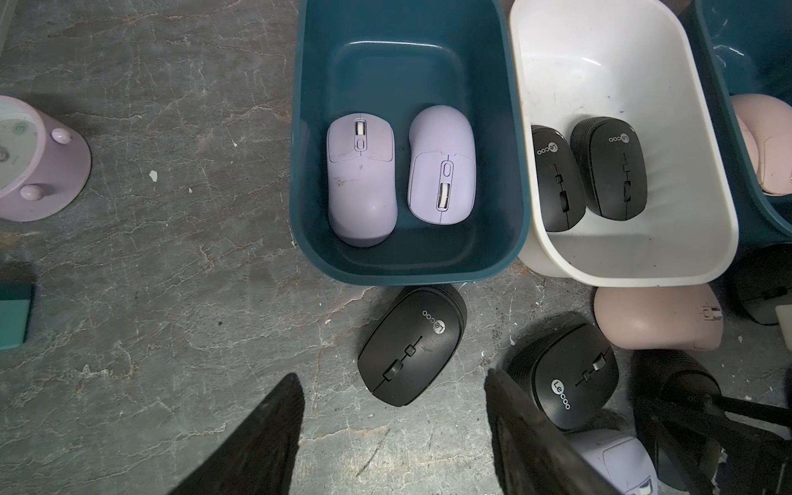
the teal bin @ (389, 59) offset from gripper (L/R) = Left by 0.6 cm
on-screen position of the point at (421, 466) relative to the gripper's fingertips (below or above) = Below
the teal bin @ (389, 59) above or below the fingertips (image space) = Above
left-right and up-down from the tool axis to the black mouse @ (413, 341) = Right by 1.4 cm, down by 6.9 cm
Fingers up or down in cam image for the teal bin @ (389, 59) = Up
